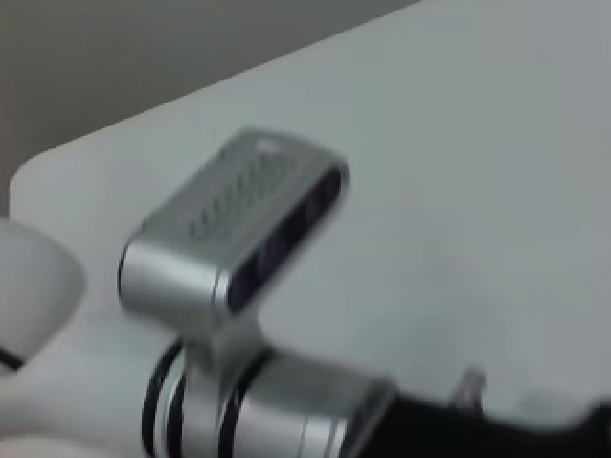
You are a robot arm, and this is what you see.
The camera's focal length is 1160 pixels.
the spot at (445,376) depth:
56 cm
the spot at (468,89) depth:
73 cm
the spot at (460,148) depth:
68 cm
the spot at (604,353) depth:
53 cm
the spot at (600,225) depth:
60 cm
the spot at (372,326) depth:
60 cm
